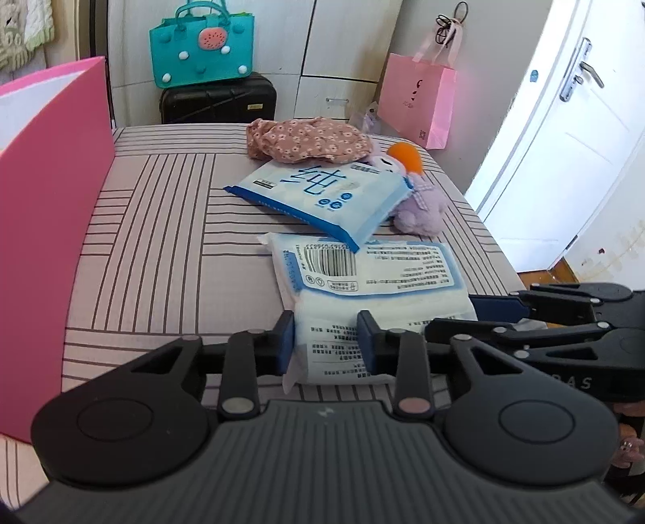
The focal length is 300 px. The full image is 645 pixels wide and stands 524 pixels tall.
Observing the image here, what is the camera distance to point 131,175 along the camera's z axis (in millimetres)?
235

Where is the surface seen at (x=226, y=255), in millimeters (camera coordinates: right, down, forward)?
(-68, 5, 200)

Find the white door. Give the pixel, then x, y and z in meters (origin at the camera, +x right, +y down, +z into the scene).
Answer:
[564,141], at (0.752, -0.337, 0.673)

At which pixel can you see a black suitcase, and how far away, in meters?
(218,99), 0.737 meters

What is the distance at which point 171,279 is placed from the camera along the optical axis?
177 millimetres

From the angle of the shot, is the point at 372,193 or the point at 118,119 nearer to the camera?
the point at 372,193

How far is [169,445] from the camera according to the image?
0.04 metres

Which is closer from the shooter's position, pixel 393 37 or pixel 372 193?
pixel 372 193

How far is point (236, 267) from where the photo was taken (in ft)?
0.64

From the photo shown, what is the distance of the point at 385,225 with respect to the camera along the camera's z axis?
0.25 metres

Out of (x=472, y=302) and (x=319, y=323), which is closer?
(x=319, y=323)

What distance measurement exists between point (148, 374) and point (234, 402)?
0.085 feet

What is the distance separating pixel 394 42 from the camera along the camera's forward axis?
96.6 centimetres

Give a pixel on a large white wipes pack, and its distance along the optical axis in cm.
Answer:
(375, 282), 18.0 cm

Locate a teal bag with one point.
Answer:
(202, 44)

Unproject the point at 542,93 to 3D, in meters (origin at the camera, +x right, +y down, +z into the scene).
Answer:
(0.562, -0.402, 0.544)

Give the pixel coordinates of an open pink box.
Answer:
(48, 242)

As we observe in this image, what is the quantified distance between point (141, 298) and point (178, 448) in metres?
0.15

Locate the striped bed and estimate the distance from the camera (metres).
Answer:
(161,250), 0.190 metres

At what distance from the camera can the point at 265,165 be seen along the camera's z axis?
0.25 metres

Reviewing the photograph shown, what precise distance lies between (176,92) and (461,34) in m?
0.84

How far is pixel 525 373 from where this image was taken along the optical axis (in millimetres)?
63

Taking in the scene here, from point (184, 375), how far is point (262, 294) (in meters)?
0.12
